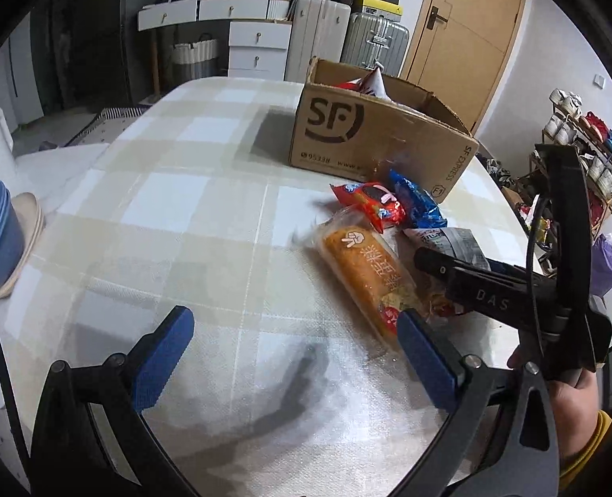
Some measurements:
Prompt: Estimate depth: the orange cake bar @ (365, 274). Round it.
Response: The orange cake bar @ (365, 274) sits about 7 in away.

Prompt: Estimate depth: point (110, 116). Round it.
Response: Point (110, 116) sits about 52 in away.

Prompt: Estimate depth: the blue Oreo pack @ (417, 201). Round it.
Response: The blue Oreo pack @ (417, 201) sits about 9 in away.

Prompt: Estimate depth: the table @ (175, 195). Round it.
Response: The table @ (175, 195) sits about 9 in away.

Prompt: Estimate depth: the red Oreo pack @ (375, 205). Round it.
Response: The red Oreo pack @ (375, 205) sits about 9 in away.

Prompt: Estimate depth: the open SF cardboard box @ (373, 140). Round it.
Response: The open SF cardboard box @ (373, 140) sits about 9 in away.

